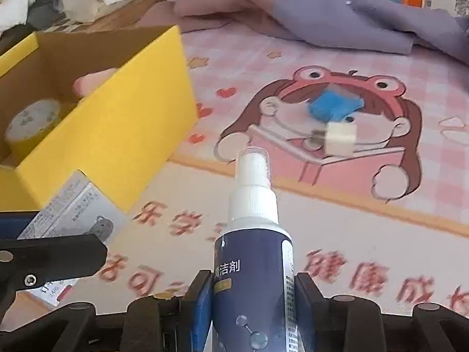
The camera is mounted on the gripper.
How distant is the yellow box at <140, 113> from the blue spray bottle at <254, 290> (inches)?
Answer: 10.0 inches
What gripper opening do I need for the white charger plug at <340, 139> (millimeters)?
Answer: 32 millimeters
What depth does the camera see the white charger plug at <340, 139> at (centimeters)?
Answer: 35.7 centimeters
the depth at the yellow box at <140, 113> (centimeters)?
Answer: 33.7 centimeters
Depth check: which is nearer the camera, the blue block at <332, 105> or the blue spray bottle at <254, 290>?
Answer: the blue spray bottle
